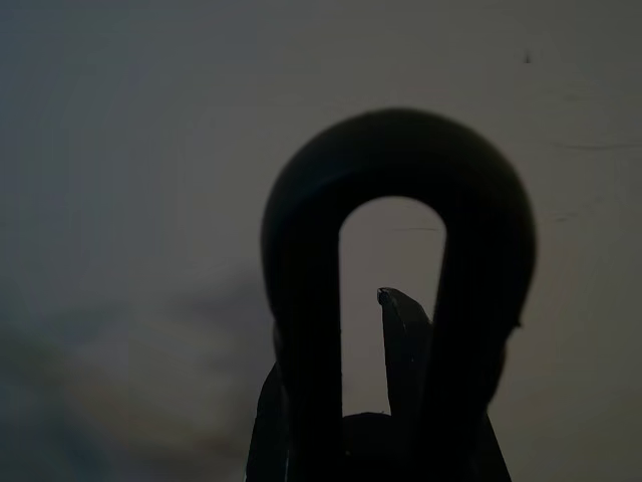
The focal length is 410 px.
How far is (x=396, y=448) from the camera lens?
2.84 inches

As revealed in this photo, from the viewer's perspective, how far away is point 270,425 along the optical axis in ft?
0.249

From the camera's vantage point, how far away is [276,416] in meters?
0.077

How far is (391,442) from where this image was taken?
0.240 feet

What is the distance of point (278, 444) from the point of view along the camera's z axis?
0.072m

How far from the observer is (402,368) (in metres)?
0.083

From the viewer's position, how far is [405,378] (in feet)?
0.265
